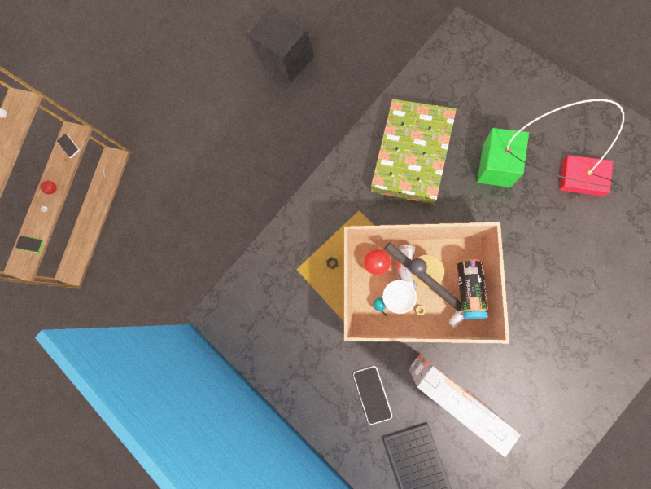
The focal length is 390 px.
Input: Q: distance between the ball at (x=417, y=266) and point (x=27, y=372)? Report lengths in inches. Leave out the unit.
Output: 95.0
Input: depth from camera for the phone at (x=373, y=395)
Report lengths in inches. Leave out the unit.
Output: 43.8
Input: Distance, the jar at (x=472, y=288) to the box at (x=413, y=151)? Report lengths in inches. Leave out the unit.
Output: 17.6
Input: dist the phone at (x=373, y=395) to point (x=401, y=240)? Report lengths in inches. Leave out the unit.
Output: 18.1
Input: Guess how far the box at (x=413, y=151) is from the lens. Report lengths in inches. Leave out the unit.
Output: 46.4
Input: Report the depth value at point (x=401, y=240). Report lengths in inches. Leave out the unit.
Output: 46.7
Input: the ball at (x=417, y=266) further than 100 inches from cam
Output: No.
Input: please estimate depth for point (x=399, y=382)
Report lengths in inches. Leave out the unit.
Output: 43.9
